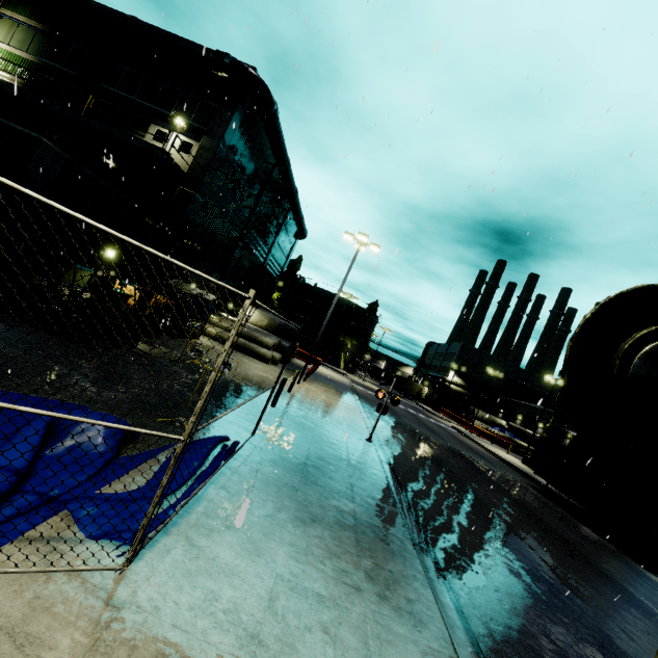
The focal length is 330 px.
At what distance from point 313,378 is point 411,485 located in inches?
641

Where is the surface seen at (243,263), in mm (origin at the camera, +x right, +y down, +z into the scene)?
(-7403, -5663, 28807)

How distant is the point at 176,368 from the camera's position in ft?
40.1

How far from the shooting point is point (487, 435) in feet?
157

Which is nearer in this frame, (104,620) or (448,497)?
(104,620)

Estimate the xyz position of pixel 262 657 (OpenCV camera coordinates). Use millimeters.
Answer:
(-621, 3056, 3087)

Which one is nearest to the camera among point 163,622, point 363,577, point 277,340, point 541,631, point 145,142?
point 163,622

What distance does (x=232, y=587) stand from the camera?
12.1ft

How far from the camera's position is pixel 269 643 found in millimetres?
3247

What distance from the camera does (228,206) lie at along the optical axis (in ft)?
72.0

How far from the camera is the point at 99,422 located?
295 centimetres

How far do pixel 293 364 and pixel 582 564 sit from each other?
25.5 metres

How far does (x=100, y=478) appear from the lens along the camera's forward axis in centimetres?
461

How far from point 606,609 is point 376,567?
7.63 metres

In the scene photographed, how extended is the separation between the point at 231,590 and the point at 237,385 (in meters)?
10.7

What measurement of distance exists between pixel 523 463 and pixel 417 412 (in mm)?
13363

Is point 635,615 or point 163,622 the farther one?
point 635,615

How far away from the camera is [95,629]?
2.71 meters

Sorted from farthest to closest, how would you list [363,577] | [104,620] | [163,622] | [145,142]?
[145,142]
[363,577]
[163,622]
[104,620]

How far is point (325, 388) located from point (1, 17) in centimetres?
2863

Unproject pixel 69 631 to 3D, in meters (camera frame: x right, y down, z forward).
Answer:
(-2.05, 2.39, 2.61)

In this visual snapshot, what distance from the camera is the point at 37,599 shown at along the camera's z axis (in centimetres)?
274

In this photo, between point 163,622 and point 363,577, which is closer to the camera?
point 163,622
